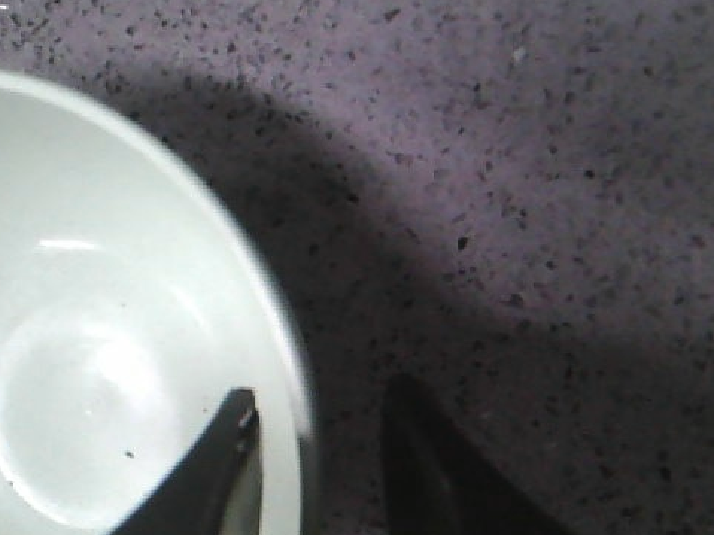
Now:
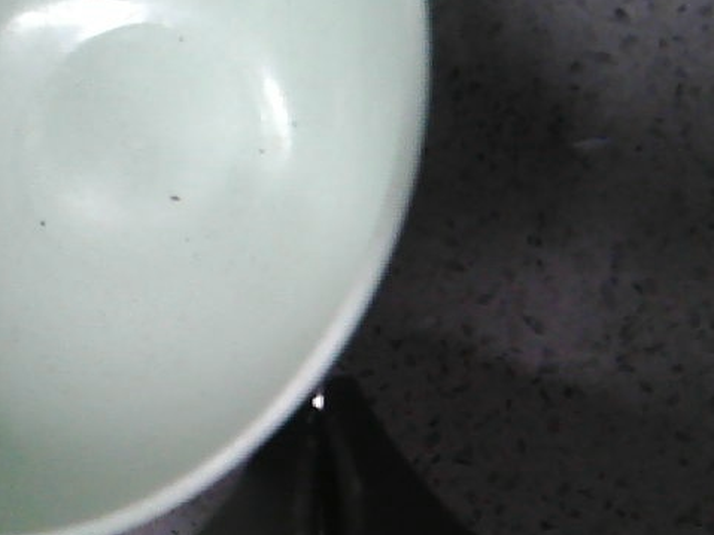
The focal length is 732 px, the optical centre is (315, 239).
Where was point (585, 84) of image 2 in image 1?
[485, 365]
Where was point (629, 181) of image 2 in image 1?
[526, 457]
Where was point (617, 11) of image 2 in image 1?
[512, 299]
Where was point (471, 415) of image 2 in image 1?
out of view
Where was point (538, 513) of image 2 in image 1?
out of view
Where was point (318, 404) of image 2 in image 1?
on the gripper
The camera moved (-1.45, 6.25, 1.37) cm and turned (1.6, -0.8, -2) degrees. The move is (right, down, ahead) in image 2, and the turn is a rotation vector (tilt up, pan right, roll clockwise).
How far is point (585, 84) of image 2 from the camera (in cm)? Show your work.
In image 1: (485, 365)
Lens distortion: small
Without the rotation = (485, 365) rotated by (-1.6, 0.8, 2) degrees = (492, 393)
Disparity in y = 393 - 84 = 309 px
Pixels from centre = 393 - 239 = 154 px
Depth = (focal length × move down - pixels from centre × move ahead) / disparity = (732 × 6.25 - 154 × 1.37) / 309 = (4575 - 210.98) / 309 = 4364.02 / 309 = 14.1 cm
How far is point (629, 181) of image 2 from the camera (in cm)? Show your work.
In image 1: (526, 457)
Lens distortion: small
Without the rotation = (526, 457) rotated by (-1.6, 0.8, 2) degrees = (531, 488)
Disparity in y = 488 - 181 = 307 px
Pixels from centre = 488 - 239 = 249 px
Depth = (focal length × move down - pixels from centre × move ahead) / disparity = (732 × 6.25 - 249 × 1.37) / 307 = (4575 - 341.13) / 307 = 4233.87 / 307 = 13.8 cm
